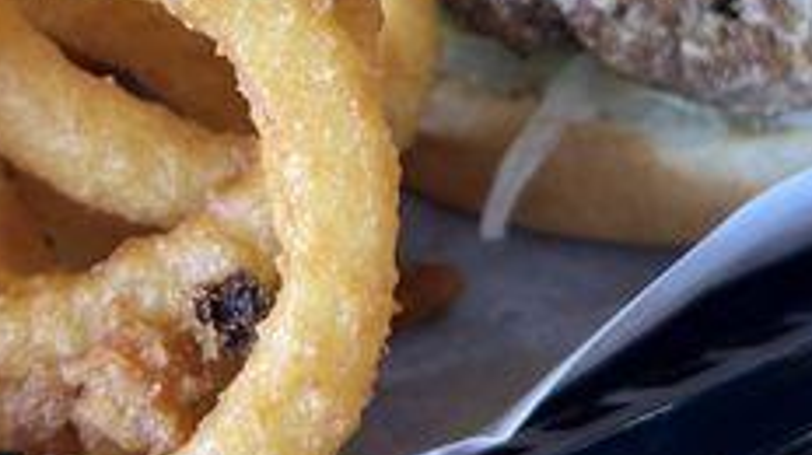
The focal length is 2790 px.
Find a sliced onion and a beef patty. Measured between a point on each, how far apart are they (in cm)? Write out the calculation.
Sliced onion: pixel (540, 141), depth ≈ 34.9 cm
Beef patty: pixel (757, 5), depth ≈ 34.6 cm
Difference in the image plane ≈ 3.2 cm
Depth difference = 34.9 - 34.6 = 0.3 cm
Distance = √(difference in the image plane² + depth difference²) = √(3.2² + 0.3²) = 3.2 cm
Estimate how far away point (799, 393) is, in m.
0.299
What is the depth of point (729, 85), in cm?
34.5
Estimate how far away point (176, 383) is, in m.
0.288
